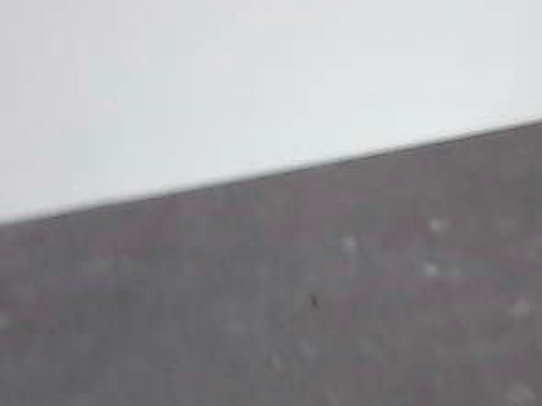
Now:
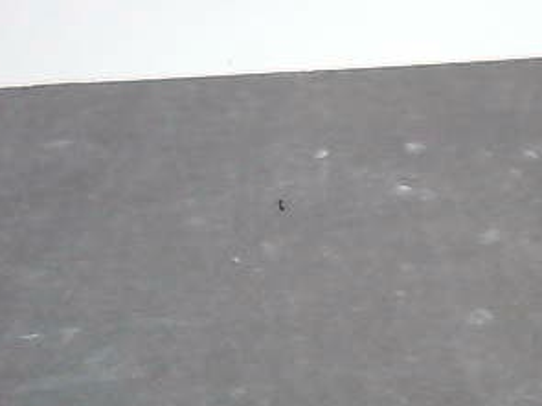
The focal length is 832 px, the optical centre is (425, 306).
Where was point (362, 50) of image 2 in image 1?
[378, 135]
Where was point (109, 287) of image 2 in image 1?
[158, 405]
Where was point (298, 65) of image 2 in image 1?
[318, 157]
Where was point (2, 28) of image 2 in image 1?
[37, 160]
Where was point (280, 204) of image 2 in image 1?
[313, 301]
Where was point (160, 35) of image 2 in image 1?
[185, 147]
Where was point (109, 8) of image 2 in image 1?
[134, 128]
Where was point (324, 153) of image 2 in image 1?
[351, 243]
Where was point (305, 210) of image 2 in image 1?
[338, 303]
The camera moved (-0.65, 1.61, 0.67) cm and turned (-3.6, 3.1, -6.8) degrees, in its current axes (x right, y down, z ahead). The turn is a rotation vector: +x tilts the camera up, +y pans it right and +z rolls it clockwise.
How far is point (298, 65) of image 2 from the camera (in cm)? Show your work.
In image 1: (318, 157)
Lens distortion: small
Without the rotation = (318, 157) rotated by (3.6, -3.1, 6.8) degrees = (292, 86)
Disparity in y = 86 - 65 = 21 px
Pixels from centre = 86 - 306 = -220 px
Depth = (focal length × move down - pixels from centre × move ahead) / disparity = (832 × 1.61 - (-220) × 0.67) / 21 = (1339.52 - (-147.4)) / 21 = 1486.92 / 21 = 70.8 cm
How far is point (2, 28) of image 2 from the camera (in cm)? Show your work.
In image 1: (37, 160)
Lens distortion: small
Without the rotation = (37, 160) rotated by (3.6, -3.1, 6.8) degrees = (-1, 51)
Disparity in y = 51 - 28 = 23 px
Pixels from centre = 51 - 306 = -255 px
Depth = (focal length × move down - pixels from centre × move ahead) / disparity = (832 × 1.61 - (-255) × 0.67) / 23 = (1339.52 - (-170.85)) / 23 = 1510.37 / 23 = 65.7 cm
